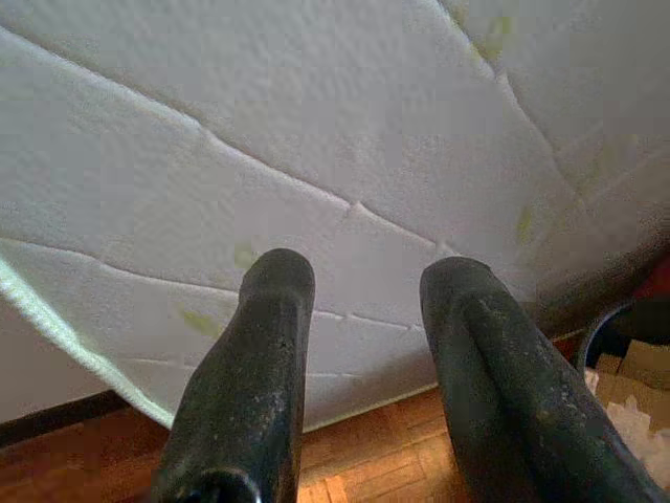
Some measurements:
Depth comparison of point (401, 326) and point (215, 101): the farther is point (401, 326).
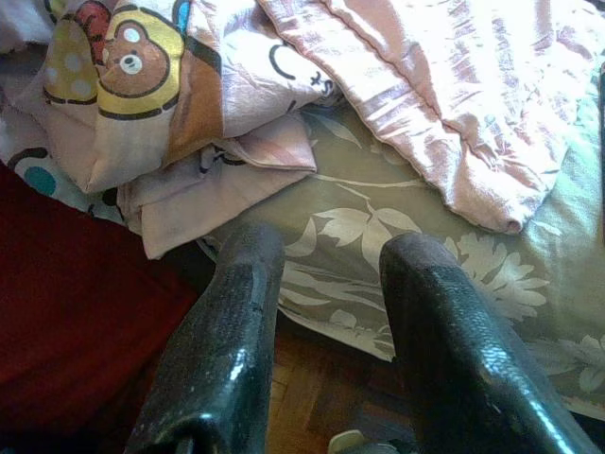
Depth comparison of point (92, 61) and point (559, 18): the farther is point (559, 18).
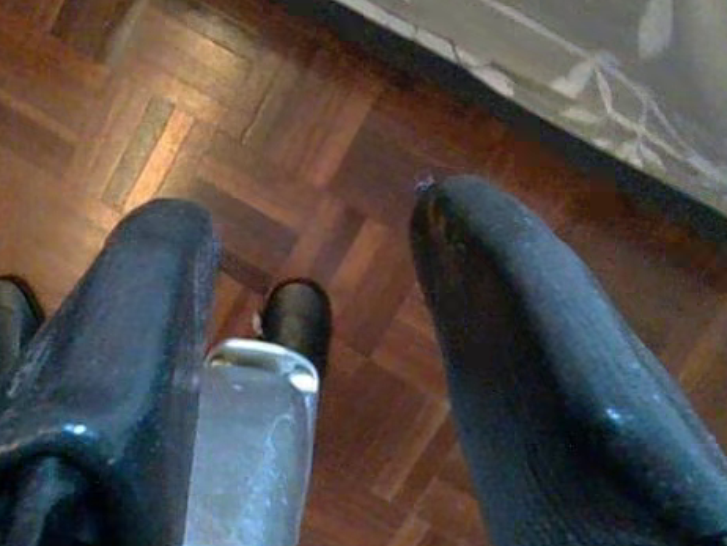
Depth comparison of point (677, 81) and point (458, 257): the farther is point (677, 81).
